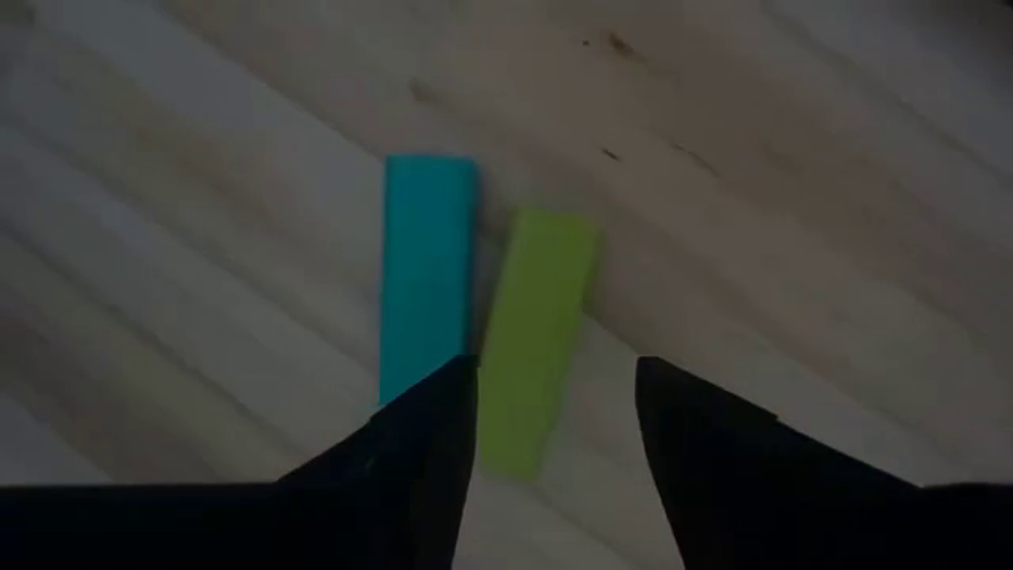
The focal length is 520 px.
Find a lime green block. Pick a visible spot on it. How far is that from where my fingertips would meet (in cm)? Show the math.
Where the fingertips would meet: at (560, 375), depth ≈ 10.9 cm
Lime green block: at (532, 334), depth ≈ 14.7 cm
Forward = object depth − fingertip depth = 14.7 − 10.9 = 3.8 cm
Right of the fingertips ≈ -0.4 cm
Down from the fingertips ≈ -0.5 cm
Total distance = √(forward² + right² + down²) = √(3.8² + (-0.4)² + (-0.5)²) = 3.9 cm
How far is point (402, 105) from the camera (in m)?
0.15
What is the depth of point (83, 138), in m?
0.16
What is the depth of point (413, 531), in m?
0.06
